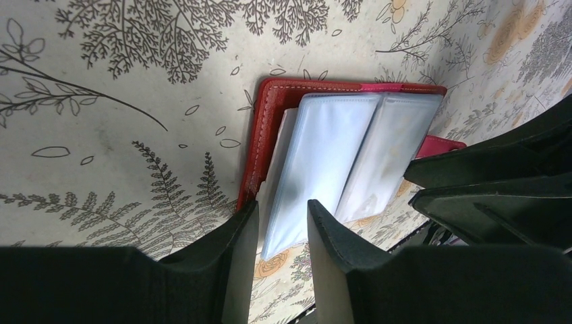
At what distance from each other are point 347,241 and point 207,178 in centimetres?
6.7

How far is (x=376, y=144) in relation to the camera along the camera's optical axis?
0.569 ft

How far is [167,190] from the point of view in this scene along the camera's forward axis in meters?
0.117

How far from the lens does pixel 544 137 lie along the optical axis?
0.185 m

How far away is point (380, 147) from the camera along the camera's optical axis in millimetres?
177

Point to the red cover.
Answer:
(269, 108)

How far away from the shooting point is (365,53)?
14.4 centimetres

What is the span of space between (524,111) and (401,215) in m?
0.250

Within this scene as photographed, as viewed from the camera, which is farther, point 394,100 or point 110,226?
point 394,100

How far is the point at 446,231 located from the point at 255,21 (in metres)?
0.450

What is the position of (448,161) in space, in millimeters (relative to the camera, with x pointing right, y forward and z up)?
(113, 202, 2)

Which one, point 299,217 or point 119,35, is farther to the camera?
point 299,217

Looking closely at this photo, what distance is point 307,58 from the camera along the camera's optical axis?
4.87 inches

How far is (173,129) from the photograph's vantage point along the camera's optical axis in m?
0.105

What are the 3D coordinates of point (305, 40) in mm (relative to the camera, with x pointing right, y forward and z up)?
(8, 118, 51)

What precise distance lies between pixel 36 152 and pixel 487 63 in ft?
0.964

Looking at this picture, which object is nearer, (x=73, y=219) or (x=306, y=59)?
(x=73, y=219)

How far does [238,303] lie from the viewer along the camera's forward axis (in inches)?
3.57
